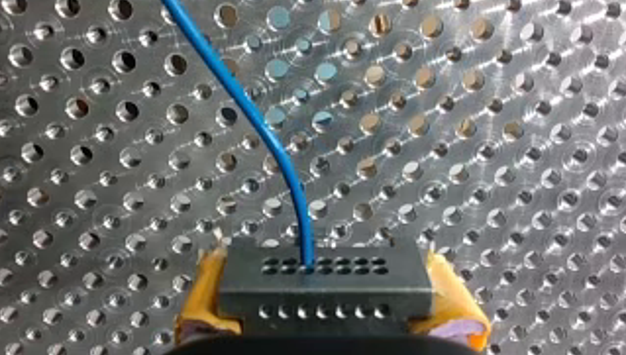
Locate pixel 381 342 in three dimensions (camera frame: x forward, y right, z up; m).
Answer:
(0.090, 0.011, -0.025)

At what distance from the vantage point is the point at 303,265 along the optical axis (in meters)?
0.129

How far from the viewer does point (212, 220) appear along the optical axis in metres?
0.263

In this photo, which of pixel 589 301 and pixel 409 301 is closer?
pixel 409 301

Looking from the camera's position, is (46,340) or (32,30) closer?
(32,30)

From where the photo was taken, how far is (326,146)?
251 millimetres

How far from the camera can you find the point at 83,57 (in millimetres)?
237

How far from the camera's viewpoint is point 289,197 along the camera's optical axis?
25.9 cm

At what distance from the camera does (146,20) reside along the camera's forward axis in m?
0.232

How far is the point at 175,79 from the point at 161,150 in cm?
3.1

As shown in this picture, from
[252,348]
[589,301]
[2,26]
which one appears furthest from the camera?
[589,301]

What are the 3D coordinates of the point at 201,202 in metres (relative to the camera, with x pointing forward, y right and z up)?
(0.259, -0.049, -0.011)

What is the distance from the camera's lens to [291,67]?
0.785 feet

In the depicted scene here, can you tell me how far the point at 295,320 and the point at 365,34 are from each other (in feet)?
0.470

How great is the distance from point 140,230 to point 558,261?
0.191 metres

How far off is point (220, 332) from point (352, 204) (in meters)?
0.142

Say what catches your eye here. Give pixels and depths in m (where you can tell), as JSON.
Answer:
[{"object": "perforated tabletop", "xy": [585, 132], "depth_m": 0.251}, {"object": "blue cable", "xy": [236, 93]}]

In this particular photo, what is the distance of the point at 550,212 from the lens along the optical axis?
264 millimetres
